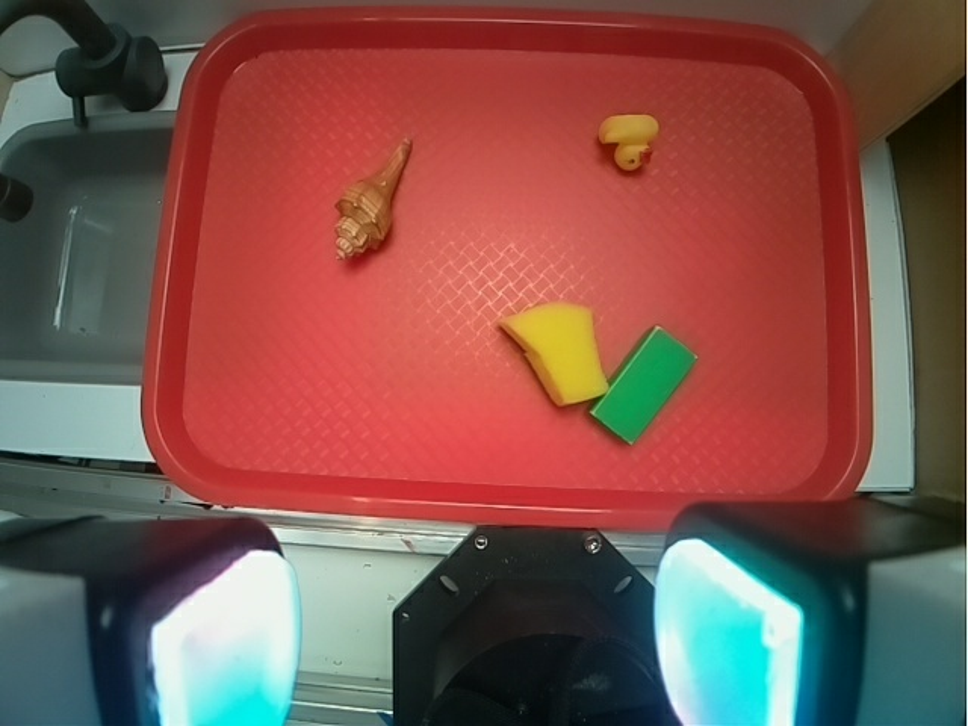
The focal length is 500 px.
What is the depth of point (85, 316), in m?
0.310
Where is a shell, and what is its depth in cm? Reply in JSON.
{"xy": [374, 203], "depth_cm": 27.6}
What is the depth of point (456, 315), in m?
0.295
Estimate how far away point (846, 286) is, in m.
0.279
